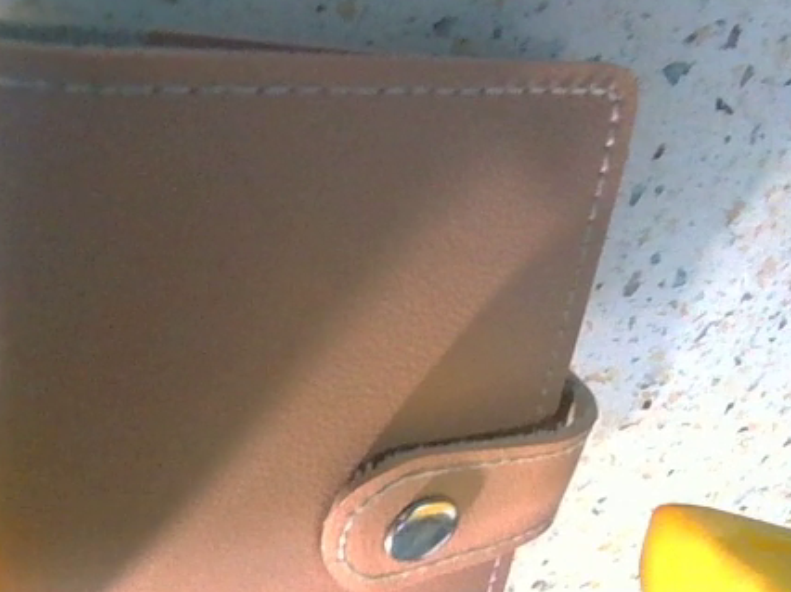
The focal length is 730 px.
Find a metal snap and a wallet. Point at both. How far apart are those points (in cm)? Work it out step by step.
Metal snap: pixel (424, 527), depth: about 9.1 cm
Wallet: pixel (275, 281), depth: about 7.2 cm
Difference in the image plane: about 3.6 cm
Depth difference = 9.1 - 7.2 = 1.9 cm
Total distance = sqrt(difference in the image plane^2 + depth difference^2) = sqrt(3.6^2 + 1.9^2) = 4.1 cm
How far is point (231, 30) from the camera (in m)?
0.081
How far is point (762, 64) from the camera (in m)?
0.106
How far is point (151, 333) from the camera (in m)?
0.069
